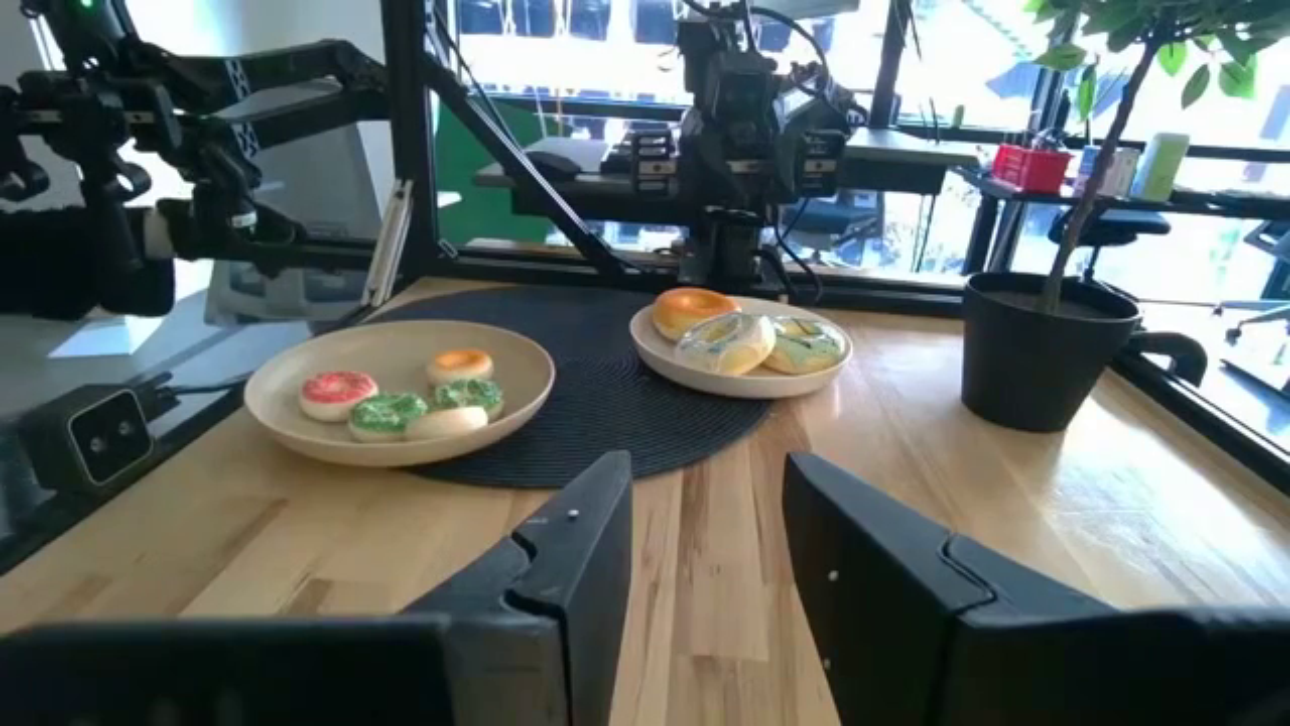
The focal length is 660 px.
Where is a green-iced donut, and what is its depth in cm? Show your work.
Pixel: (383, 414)
Endpoints: (349, 418), (414, 418)
Span in pixels = 414 - 349 = 65 px
True span ~ 4.0 cm
Depth = focal length * true span / span in pixels = 660 * 4.0 / 65 = 40.6 cm
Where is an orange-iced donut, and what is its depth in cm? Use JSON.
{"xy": [688, 305], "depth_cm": 59.2}
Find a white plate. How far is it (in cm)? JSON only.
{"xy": [762, 384], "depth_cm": 49.7}
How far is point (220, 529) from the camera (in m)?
0.339
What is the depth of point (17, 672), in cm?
3.5
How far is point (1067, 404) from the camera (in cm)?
48.7
